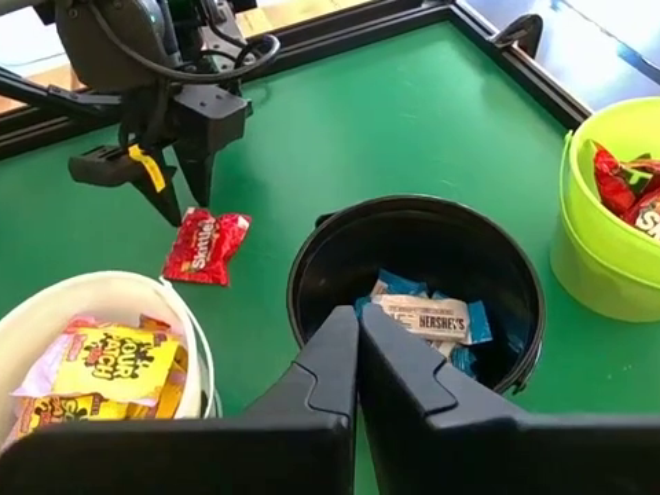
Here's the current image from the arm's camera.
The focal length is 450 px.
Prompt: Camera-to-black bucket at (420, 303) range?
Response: 320 millimeters

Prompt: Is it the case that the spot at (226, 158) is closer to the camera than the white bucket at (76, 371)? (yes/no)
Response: No

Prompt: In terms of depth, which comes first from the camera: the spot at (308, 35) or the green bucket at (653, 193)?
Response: The green bucket at (653, 193)

